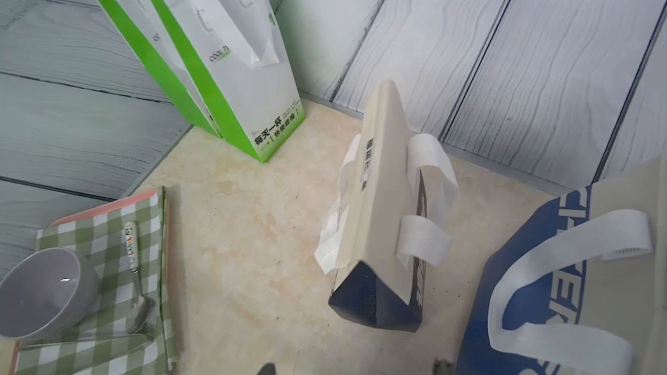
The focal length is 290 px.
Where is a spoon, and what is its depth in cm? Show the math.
Pixel: (136, 318)
Edges: (137, 238), (139, 329)
Span in pixels = sqrt((139 - 137)^2 + (329 - 238)^2) = 91 px
True span ≈ 13.1 cm
Depth = focal length * true span / span in pixels = 290 * 13.1 / 91 = 41.7 cm
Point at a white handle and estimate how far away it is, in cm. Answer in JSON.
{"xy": [614, 235], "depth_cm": 19.9}
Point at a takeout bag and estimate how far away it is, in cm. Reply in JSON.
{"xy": [383, 233], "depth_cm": 17.1}
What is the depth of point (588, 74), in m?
0.32
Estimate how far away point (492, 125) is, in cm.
41.5
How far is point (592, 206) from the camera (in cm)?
23.7
